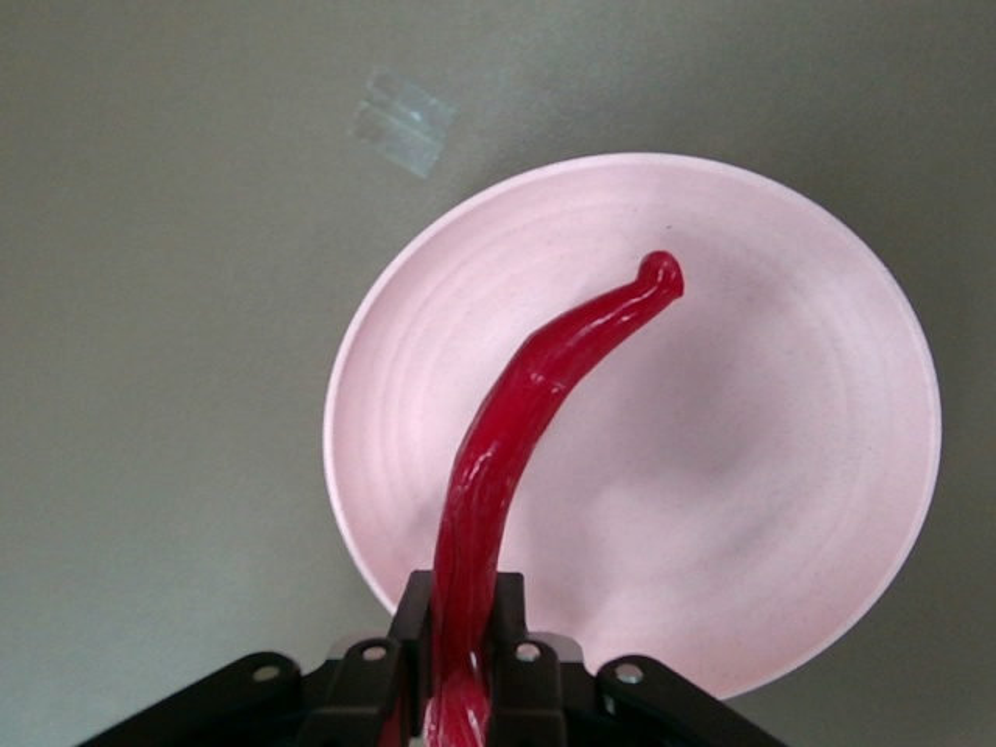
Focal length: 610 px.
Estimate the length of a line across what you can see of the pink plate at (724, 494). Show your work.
Real size ≈ 19.0 cm
Opposite edges: (350, 326), (930, 496)
Apparent size = √((930 − 350)² + (496 − 326)²) = 604 px
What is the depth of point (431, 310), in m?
0.195
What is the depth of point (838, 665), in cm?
23.9
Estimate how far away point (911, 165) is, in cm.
18.6
